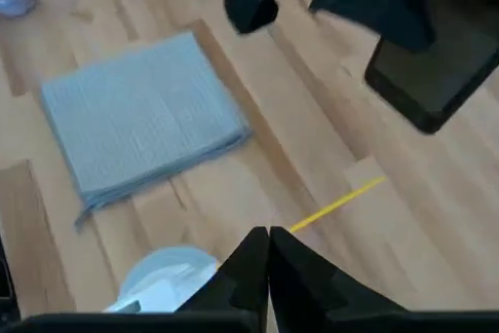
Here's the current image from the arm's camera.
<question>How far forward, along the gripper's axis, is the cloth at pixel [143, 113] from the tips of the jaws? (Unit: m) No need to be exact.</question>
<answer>About 0.30 meters, forward only.</answer>
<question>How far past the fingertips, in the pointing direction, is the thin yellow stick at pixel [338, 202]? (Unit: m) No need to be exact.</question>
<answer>0.23 meters or so.</answer>
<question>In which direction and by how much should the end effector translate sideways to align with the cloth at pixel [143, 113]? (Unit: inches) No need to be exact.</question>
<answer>I'd say 5 inches left.</answer>
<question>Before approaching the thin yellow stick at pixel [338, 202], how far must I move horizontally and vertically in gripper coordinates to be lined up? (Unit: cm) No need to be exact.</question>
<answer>Shift 10 centimeters right and 8 centimeters down.</answer>
